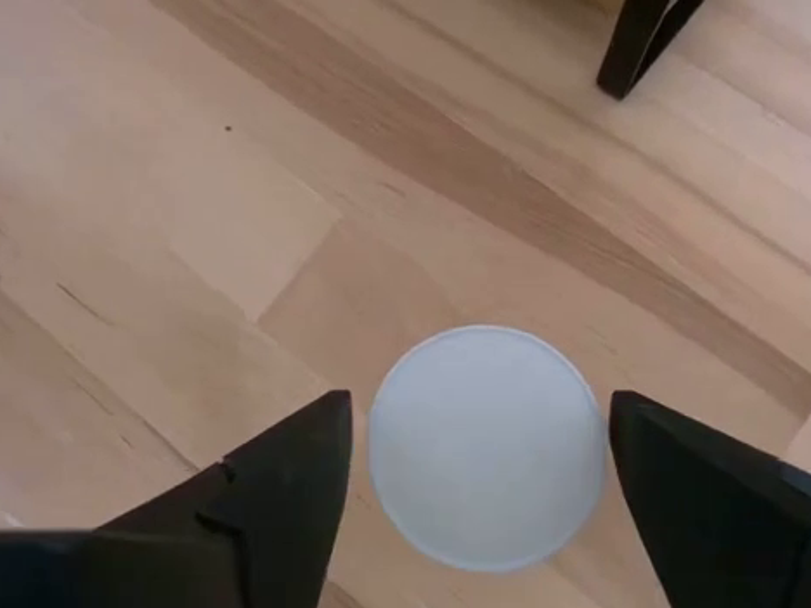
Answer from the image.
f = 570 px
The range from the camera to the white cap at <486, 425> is 10.6 cm.
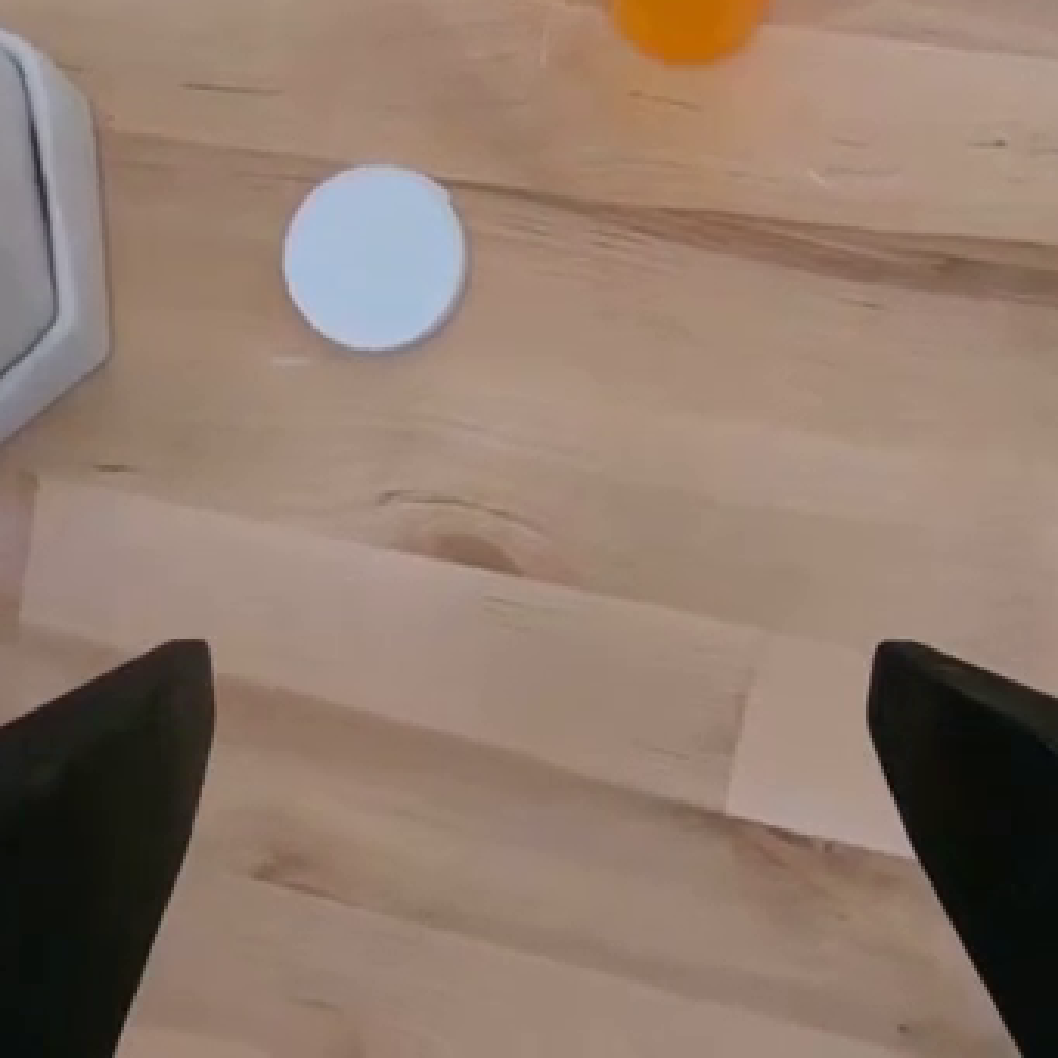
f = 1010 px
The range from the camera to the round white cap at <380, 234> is 24.8 cm.
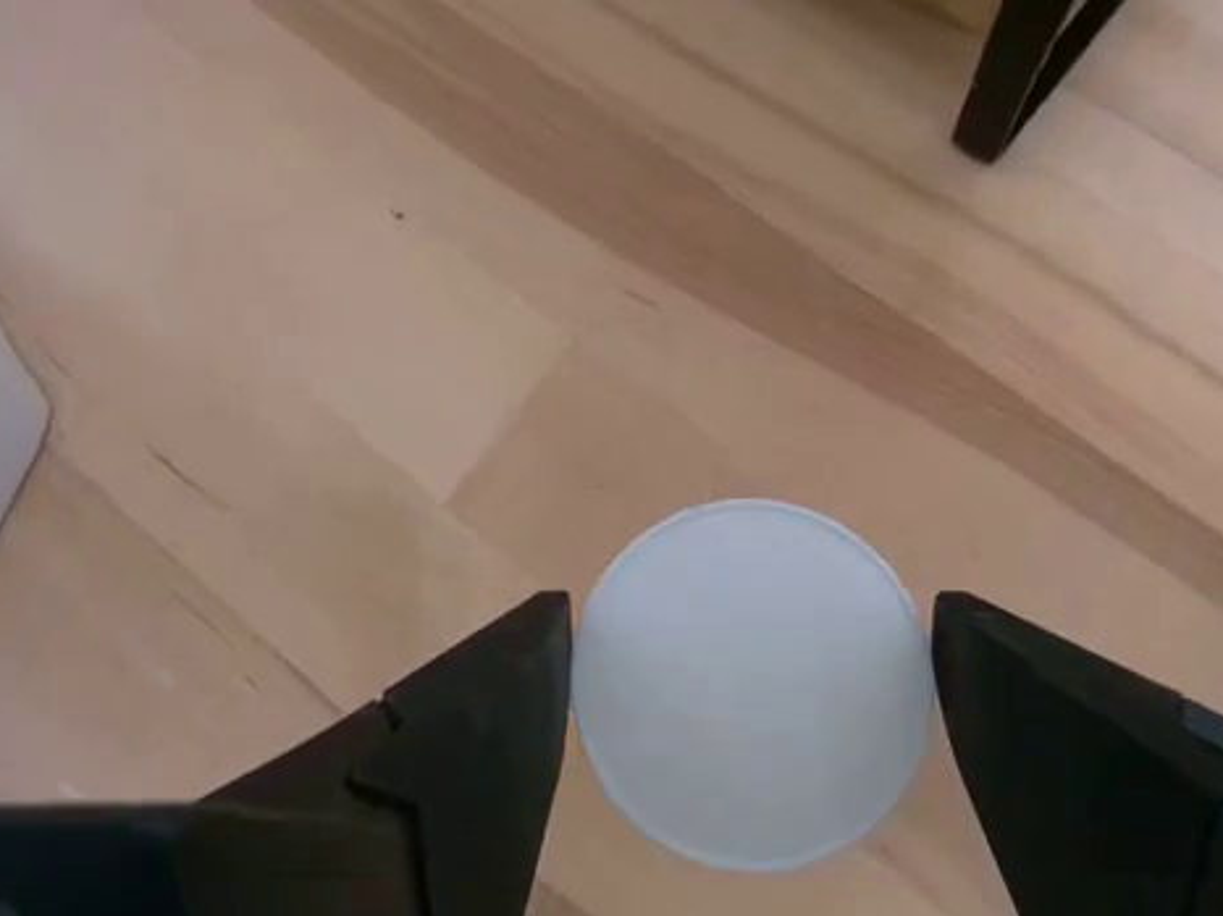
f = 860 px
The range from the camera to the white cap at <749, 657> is 10.6 cm.
